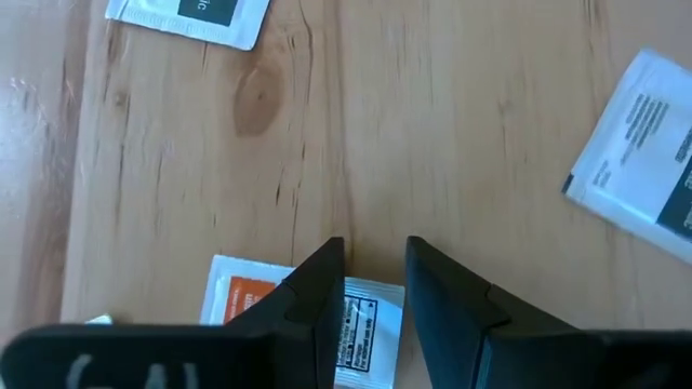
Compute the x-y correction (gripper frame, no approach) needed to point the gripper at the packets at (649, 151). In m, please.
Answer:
right 0.084 meters, up 0.032 meters
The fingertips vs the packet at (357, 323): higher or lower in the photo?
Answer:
higher
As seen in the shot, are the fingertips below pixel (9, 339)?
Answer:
no
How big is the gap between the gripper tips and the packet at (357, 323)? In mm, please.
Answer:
21 millimeters
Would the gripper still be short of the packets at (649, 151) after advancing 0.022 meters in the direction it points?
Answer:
no
